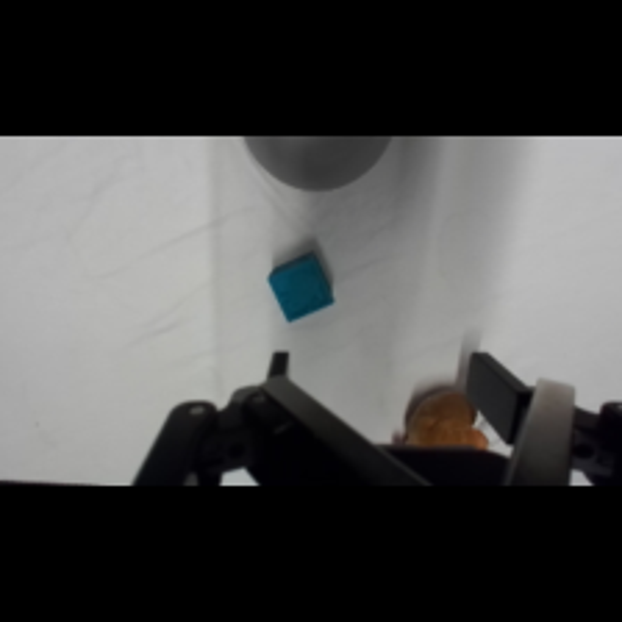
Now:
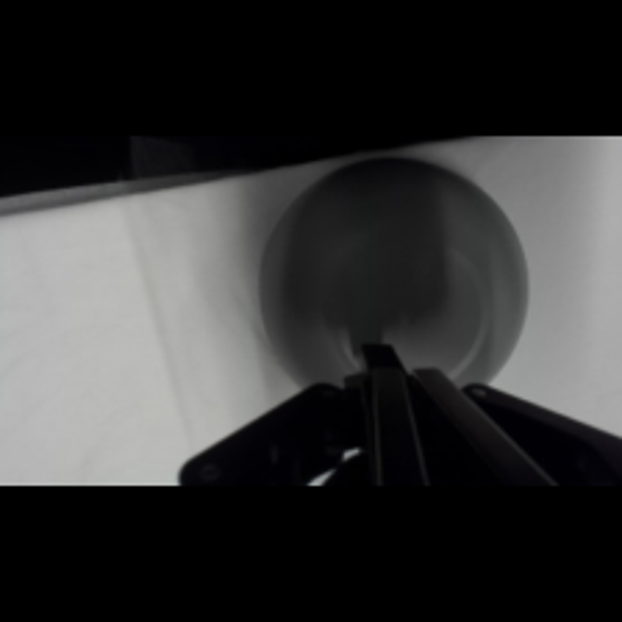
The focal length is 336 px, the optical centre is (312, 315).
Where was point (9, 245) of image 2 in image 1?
out of view
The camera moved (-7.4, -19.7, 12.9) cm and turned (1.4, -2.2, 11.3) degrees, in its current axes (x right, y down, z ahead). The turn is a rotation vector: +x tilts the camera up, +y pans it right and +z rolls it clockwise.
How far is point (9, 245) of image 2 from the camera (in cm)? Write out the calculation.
Match in image 1: out of view, so can't triangulate
Estimated depth ≈ 22.1 cm
